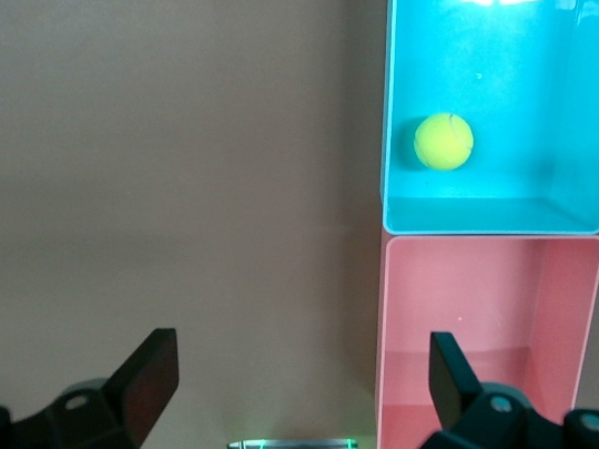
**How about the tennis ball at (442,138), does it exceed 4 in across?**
No.

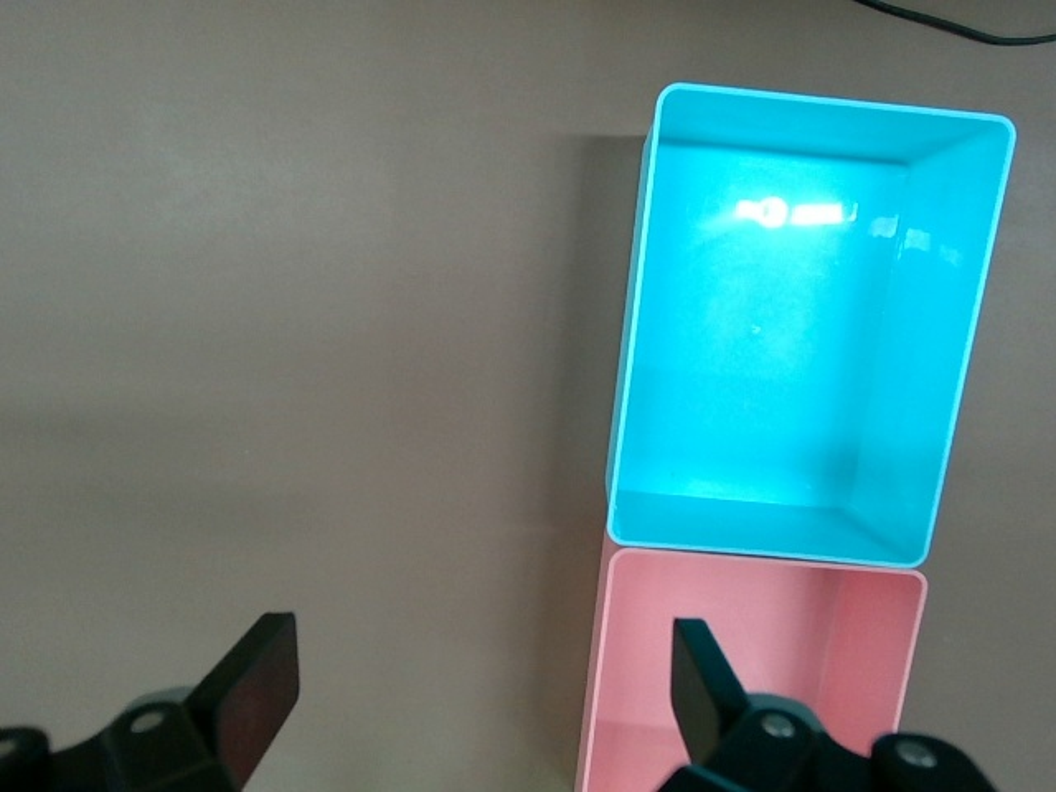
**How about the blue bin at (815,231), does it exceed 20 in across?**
No.

